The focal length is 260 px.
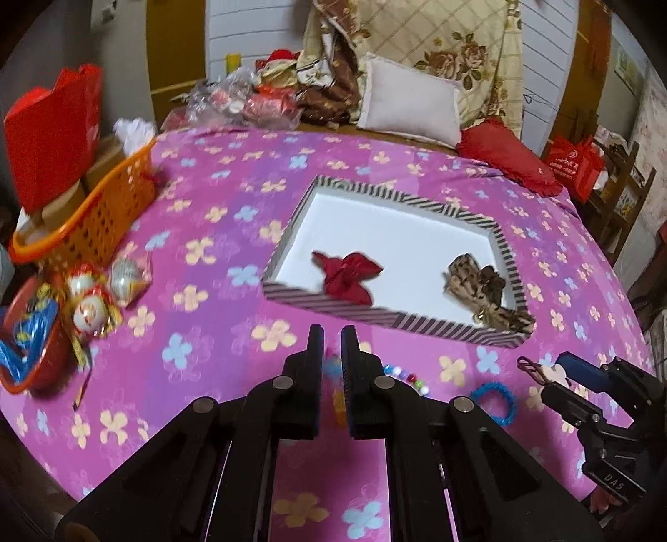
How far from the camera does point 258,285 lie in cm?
29.8

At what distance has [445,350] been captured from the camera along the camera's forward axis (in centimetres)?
26.1

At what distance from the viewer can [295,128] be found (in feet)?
2.328

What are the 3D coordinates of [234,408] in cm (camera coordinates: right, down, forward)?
(-3.1, 4.4, 7.0)

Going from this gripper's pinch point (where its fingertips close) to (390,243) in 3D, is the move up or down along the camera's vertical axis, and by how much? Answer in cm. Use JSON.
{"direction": "up", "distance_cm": 7.7}

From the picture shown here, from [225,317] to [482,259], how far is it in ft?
1.248

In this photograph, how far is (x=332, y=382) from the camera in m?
0.229

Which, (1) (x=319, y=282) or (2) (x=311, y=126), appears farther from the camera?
(2) (x=311, y=126)

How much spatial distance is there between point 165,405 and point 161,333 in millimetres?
85

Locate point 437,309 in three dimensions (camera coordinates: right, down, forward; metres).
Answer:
(0.132, 0.045, 0.295)

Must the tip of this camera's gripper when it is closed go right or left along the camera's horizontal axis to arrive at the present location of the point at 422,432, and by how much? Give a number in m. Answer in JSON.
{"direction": "right", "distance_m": 0.025}

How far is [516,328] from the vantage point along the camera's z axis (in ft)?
0.814

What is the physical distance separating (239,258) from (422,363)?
257 millimetres

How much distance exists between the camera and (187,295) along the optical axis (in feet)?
0.913

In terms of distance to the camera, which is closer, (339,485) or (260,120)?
(339,485)

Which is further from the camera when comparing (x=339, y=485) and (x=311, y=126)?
(x=311, y=126)

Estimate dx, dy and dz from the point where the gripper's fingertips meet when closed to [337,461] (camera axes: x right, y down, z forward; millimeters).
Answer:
(6, 131, 51)

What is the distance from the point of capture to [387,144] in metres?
0.628

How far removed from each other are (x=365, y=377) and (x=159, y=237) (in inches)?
15.14

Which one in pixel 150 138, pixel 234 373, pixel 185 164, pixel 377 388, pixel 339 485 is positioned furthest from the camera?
pixel 185 164

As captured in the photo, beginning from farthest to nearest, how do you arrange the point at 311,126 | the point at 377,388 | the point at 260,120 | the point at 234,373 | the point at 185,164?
the point at 311,126, the point at 260,120, the point at 185,164, the point at 234,373, the point at 377,388

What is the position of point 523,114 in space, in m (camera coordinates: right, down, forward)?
(0.982, -0.804, 0.833)

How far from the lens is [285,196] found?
424 mm

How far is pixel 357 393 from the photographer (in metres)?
0.078

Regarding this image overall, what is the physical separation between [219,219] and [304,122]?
0.617m

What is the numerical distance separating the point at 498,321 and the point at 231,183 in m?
0.491

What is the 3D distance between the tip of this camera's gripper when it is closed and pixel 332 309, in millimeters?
138
